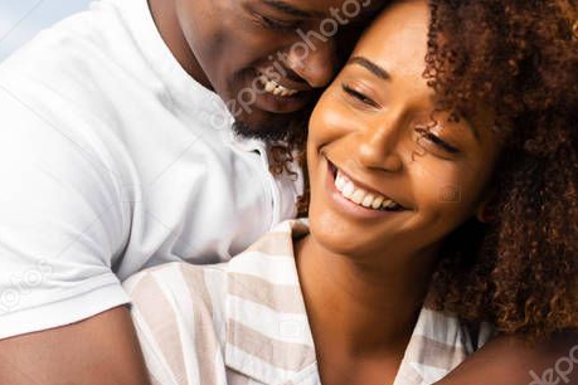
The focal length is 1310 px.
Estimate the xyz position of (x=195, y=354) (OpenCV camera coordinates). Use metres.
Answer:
(-0.10, 0.18, 1.43)

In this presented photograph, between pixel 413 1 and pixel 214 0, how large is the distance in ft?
0.72

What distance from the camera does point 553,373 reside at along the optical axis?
4.88 ft

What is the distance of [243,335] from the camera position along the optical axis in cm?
149

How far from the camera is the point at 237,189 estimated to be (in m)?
1.58

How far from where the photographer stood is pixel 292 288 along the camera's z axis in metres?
1.54

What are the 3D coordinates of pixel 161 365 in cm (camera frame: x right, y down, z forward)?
(-14, 18, 141)

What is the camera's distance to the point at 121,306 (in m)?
1.36

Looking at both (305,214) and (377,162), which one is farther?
(305,214)

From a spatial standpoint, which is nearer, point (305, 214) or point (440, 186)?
point (440, 186)

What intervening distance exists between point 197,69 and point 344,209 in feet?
0.81

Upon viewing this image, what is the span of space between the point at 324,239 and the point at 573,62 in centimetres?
33

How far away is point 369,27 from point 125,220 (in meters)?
0.35

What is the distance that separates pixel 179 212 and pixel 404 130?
0.28 m

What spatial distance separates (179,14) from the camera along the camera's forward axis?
1.52 metres

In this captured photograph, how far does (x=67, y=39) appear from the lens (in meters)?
1.51

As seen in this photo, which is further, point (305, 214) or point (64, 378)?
point (305, 214)

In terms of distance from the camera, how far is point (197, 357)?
4.71ft

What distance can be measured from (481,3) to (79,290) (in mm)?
516

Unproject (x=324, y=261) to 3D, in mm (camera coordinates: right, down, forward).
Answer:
(41, 81, 1567)

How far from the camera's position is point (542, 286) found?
58.2 inches
